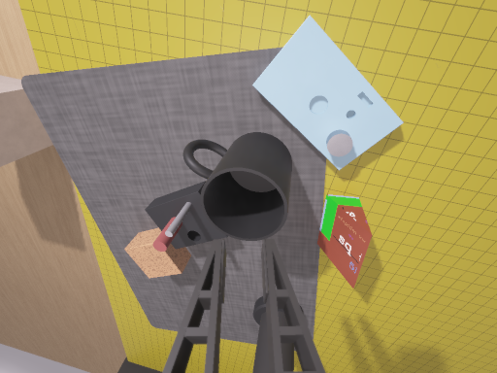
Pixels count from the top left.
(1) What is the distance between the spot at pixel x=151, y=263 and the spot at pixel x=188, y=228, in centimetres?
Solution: Approximately 10.1 centimetres.
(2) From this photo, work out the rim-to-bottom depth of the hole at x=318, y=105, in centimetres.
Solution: Approximately 0.4 centimetres.
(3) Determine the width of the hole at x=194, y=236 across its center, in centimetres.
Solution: Approximately 2.0 centimetres.
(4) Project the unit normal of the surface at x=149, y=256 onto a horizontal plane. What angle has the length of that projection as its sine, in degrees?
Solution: Approximately 0°.
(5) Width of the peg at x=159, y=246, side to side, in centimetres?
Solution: Approximately 1.8 centimetres.
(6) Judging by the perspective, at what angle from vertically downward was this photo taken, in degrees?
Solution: Approximately 33°.
